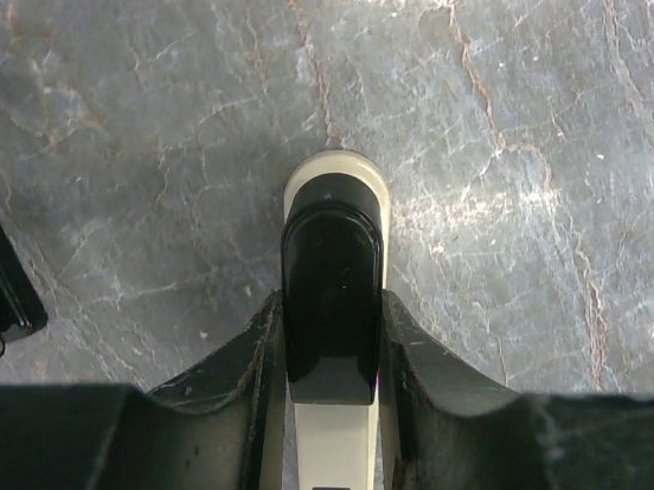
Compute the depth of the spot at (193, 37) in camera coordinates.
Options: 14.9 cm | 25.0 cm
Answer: 14.9 cm
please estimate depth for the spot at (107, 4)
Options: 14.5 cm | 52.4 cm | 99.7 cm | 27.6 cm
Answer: 14.5 cm
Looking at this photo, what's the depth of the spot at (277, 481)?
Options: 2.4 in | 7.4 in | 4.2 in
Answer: 4.2 in
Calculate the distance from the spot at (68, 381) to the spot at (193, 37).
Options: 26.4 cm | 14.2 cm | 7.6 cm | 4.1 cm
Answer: 14.2 cm
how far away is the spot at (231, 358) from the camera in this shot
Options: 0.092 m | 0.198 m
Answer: 0.092 m
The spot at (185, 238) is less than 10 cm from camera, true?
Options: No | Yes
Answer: No
